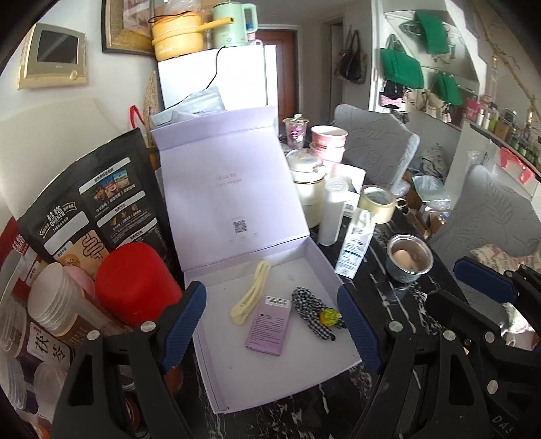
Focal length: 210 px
Give the depth of the surface at (220, 343) relative to the camera.
A) 184 mm
B) 85 mm
C) 125 mm
D) 271 mm
D
Estimate the distance between the camera and the surface at (381, 193).
A) 972 mm
B) 476 mm
B
How far away does the surface at (372, 294) sit from the point where this was shot?
A) 322 mm
B) 584 mm
C) 178 mm
D) 1059 mm
A
The surface at (267, 296) or the surface at (214, 339), farther from camera?
A) the surface at (267, 296)
B) the surface at (214, 339)
A
Which lies at the greater depth: the surface at (323, 308) or the surface at (215, 162)?
A) the surface at (323, 308)
B) the surface at (215, 162)
B
